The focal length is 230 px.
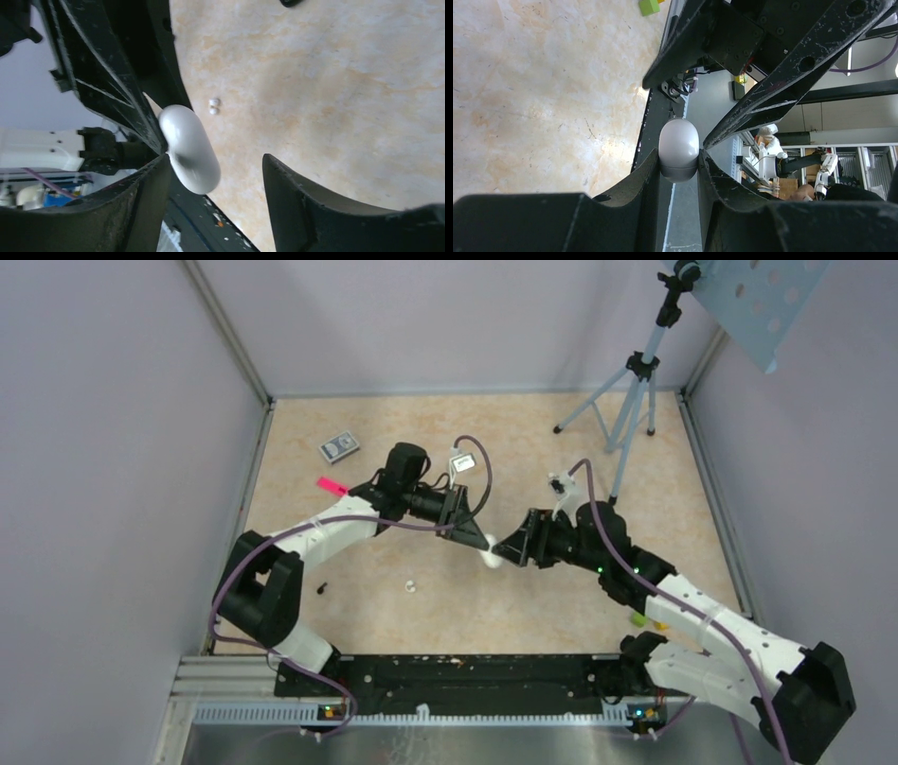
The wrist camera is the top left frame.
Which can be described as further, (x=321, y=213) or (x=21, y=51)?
(x=21, y=51)

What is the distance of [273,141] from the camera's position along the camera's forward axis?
0.313 metres

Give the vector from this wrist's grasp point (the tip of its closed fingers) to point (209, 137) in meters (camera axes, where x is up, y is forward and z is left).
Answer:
(0.004, 0.254, 0.019)

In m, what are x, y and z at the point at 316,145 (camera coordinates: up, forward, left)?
(-0.022, 0.272, -0.113)

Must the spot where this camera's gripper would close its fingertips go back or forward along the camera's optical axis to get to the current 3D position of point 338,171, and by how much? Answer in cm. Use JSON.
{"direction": "forward", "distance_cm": 10.5}

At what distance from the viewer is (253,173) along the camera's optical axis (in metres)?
0.332

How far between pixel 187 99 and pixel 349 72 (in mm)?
195

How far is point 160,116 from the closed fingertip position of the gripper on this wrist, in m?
0.047

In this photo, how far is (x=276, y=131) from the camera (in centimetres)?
31.3

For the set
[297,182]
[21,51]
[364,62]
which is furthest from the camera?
[21,51]

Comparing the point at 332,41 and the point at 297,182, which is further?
the point at 332,41

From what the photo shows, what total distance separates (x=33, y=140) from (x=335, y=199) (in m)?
0.458

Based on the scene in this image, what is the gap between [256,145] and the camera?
332mm

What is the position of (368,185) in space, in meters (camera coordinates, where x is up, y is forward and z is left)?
(-0.060, 0.232, -0.151)

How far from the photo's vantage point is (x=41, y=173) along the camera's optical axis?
686 millimetres

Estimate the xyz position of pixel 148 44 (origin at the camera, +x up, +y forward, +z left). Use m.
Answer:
(0.059, 0.161, 0.053)

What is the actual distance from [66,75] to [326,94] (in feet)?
0.855

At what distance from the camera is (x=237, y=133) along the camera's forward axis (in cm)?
35.9

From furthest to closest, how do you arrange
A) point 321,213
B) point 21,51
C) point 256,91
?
point 21,51 > point 256,91 > point 321,213

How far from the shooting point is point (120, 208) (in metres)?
0.071

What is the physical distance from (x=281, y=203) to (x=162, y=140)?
0.084 m

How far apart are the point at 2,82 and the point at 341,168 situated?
2.484 feet

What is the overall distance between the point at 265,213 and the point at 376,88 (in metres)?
0.204

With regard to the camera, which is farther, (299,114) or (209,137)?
(209,137)

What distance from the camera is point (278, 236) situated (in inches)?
4.17

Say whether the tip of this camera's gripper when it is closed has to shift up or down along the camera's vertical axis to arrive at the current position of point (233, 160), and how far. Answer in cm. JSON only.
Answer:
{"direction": "down", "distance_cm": 3.2}

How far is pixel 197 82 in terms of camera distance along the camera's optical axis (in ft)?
1.442
